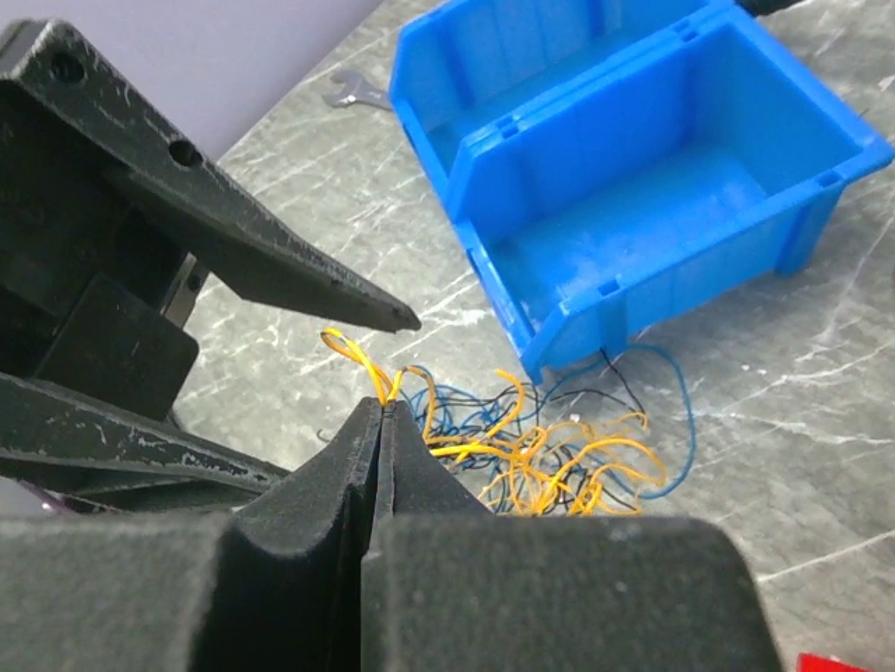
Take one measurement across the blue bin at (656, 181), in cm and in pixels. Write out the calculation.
Real size ≈ 17.7 cm
Edge pixels: (616, 64), (721, 293)
Size in pixels = √((721 − 616)² + (293 − 64)²) = 252 px
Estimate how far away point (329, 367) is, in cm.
54.7
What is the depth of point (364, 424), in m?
0.121
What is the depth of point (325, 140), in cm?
66.8
